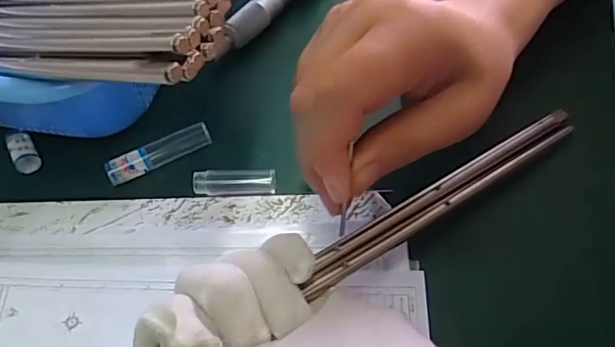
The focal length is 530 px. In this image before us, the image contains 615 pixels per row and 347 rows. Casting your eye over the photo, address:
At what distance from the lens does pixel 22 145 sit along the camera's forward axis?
0.28 meters

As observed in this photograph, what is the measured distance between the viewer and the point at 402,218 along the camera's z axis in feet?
0.79

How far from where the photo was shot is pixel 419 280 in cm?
24.9

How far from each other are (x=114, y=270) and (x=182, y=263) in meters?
0.03

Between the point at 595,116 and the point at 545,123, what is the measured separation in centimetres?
10.8

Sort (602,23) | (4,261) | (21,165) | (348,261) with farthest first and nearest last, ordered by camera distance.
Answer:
1. (602,23)
2. (21,165)
3. (4,261)
4. (348,261)

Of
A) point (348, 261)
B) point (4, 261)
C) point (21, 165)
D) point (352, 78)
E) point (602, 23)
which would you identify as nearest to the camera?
point (352, 78)

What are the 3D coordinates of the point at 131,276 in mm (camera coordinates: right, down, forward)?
(-85, 50, 252)

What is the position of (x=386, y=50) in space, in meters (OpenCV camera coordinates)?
(0.027, -0.041, 0.181)

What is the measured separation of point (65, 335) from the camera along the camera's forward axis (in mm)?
240

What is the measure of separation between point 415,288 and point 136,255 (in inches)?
5.33

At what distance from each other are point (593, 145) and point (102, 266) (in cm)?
32.3

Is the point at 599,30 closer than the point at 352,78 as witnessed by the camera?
No

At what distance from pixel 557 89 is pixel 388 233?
20.4cm

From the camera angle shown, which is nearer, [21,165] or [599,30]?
[21,165]

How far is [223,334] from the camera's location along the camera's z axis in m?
0.19

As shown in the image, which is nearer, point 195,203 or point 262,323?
point 262,323

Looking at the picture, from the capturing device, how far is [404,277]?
0.820ft

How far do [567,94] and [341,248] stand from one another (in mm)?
228

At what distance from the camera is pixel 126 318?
0.24m

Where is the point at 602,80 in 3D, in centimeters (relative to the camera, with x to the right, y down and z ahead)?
(19.5, -6.1, 36.0)

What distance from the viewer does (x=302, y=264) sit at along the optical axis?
0.20 meters

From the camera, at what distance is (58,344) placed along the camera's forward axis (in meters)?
0.24
